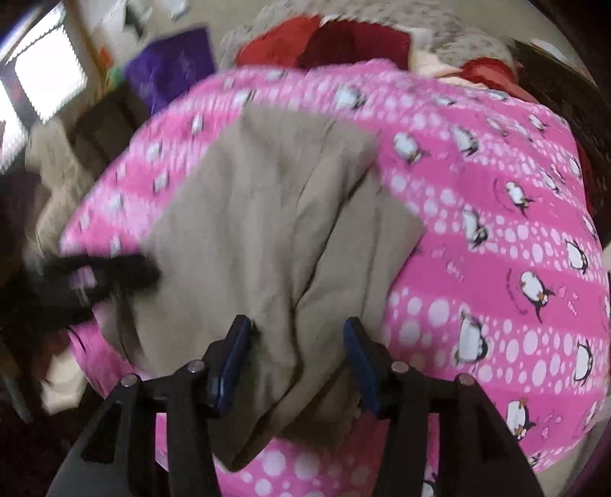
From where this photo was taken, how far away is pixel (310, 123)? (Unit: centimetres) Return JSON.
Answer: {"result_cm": 18}
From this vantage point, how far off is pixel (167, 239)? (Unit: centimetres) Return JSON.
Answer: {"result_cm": 18}
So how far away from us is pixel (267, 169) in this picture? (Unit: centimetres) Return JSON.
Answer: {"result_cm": 18}
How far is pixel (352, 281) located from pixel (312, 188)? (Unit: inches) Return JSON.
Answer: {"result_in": 3}
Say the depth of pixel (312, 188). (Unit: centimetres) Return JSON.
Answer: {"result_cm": 15}
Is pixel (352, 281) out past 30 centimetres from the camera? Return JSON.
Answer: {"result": false}
